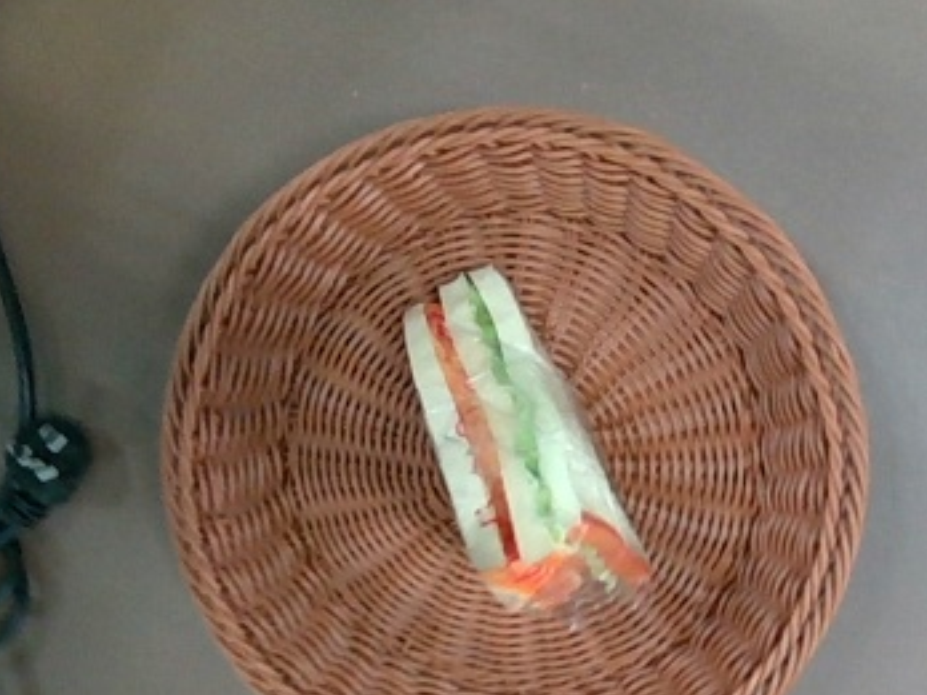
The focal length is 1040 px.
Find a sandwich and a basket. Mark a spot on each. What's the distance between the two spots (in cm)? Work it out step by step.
Sandwich: at (518, 448), depth ~ 37.2 cm
Basket: at (749, 624), depth ~ 44.1 cm
Offset in the image plane ~ 12.0 cm
Depth offset = 44.1 - 37.2 = 6.9 cm
Straight-line distance = sqrt(offset in the image plane**2 + depth offset**2) = sqrt(12.0**2 + 6.9**2) = 13.8 cm
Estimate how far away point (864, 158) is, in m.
0.44
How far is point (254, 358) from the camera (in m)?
0.45
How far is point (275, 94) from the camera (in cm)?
46.5
